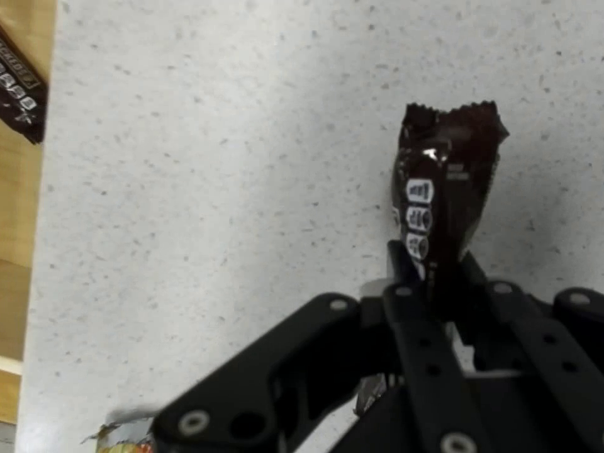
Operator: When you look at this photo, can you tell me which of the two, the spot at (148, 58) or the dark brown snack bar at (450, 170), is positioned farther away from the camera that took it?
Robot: The spot at (148, 58).
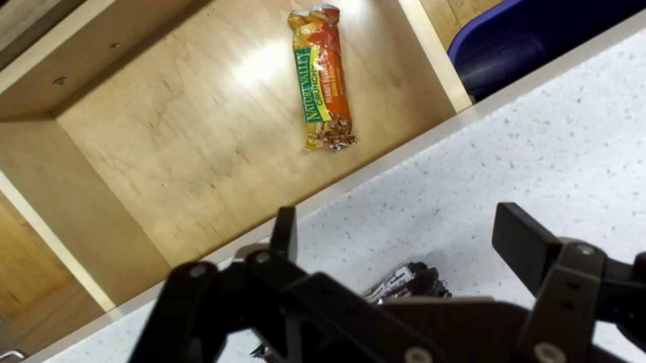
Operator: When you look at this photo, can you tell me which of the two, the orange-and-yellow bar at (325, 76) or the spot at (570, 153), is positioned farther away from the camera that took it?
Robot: The orange-and-yellow bar at (325, 76).
